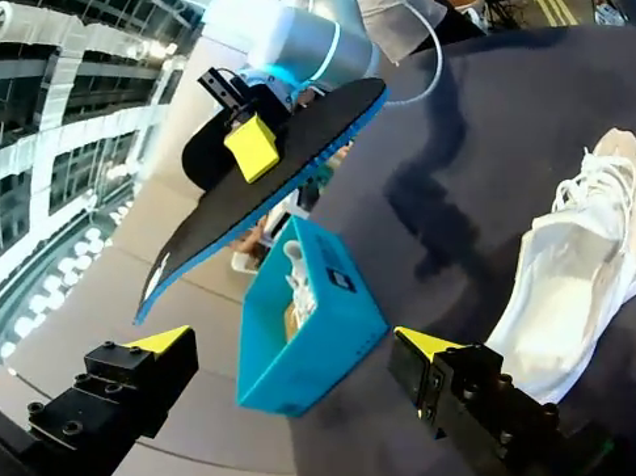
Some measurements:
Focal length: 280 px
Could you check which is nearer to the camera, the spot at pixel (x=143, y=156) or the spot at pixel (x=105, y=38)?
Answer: spot at pixel (x=105, y=38)
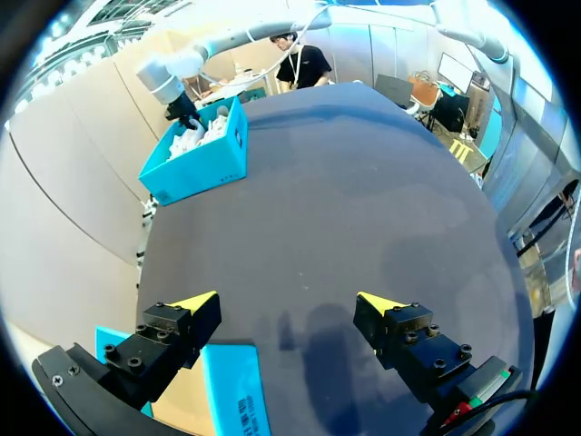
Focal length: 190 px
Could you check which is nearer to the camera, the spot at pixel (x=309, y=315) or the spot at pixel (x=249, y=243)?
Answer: spot at pixel (x=309, y=315)
